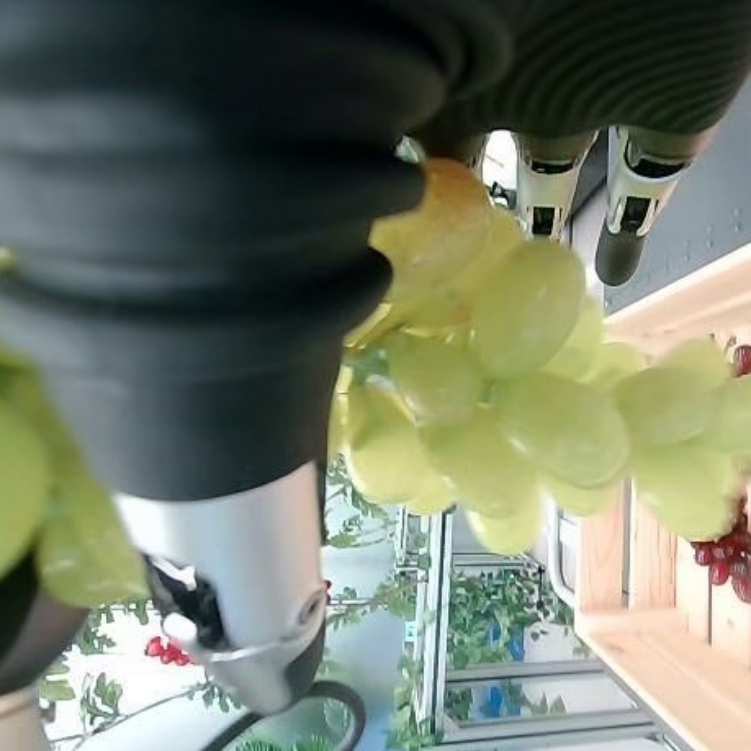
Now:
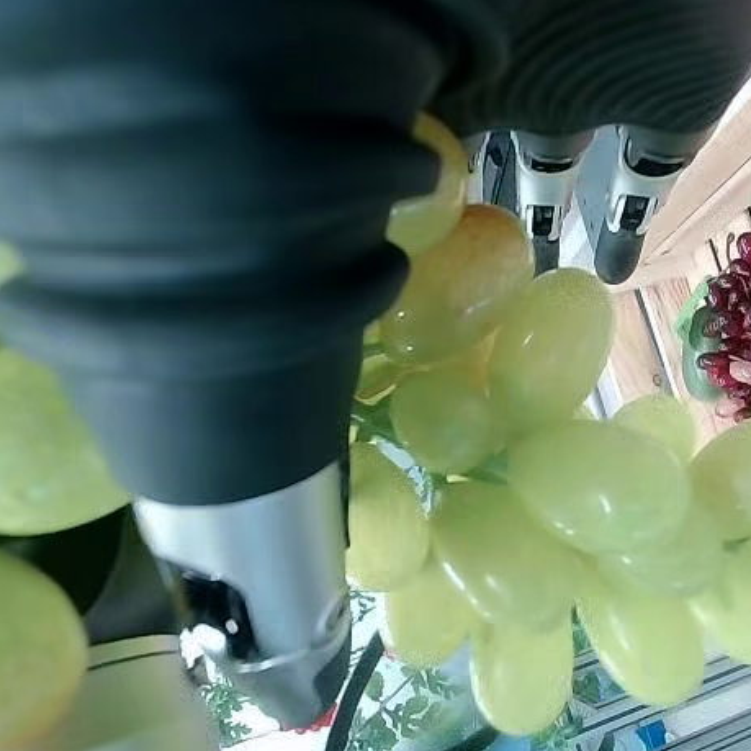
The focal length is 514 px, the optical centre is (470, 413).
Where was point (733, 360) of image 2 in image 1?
hidden
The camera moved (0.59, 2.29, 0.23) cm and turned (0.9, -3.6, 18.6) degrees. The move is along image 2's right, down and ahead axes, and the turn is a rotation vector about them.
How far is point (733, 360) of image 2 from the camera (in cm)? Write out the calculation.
Match in image 1: hidden, so can't triangulate
Depth ≈ 51.2 cm
